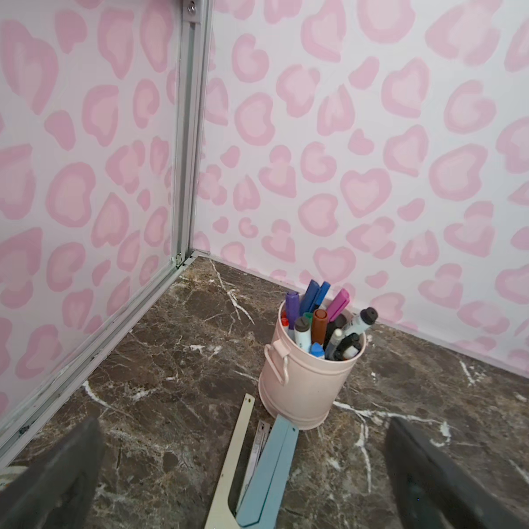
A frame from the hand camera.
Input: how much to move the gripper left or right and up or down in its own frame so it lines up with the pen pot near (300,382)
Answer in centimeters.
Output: You'd move 5.8 centimeters to the right and 14.5 centimeters down.
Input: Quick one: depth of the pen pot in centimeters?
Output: It's 29.6 centimeters away.
